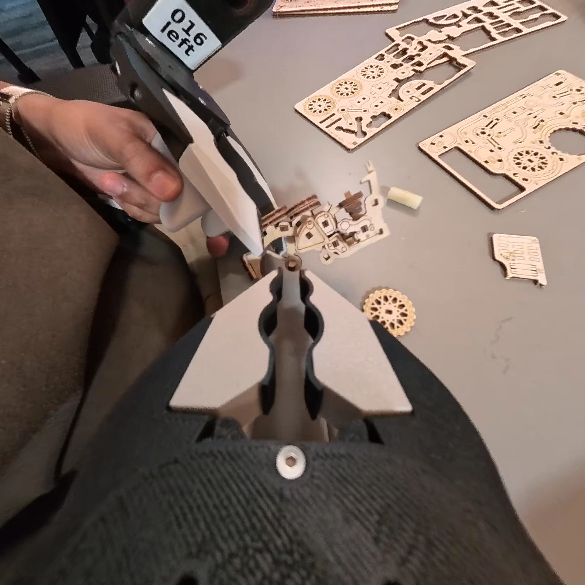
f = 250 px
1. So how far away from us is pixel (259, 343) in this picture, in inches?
Around 3.3 in
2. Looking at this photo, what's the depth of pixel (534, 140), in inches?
Around 8.1 in
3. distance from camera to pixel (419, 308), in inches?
Around 6.6 in
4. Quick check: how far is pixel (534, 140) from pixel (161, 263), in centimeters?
Around 33.9 cm
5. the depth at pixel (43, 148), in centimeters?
Around 17.8 cm
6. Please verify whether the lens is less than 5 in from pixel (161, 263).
No
